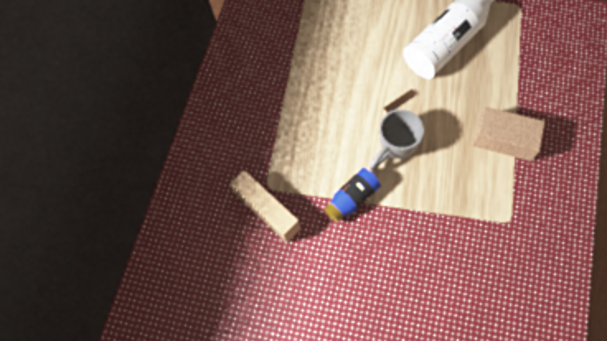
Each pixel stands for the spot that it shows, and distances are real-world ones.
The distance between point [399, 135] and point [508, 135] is 17.7 centimetres.
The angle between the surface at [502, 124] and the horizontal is 0 degrees.
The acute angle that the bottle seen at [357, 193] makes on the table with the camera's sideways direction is 43 degrees.
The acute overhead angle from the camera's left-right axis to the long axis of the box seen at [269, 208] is 45 degrees.
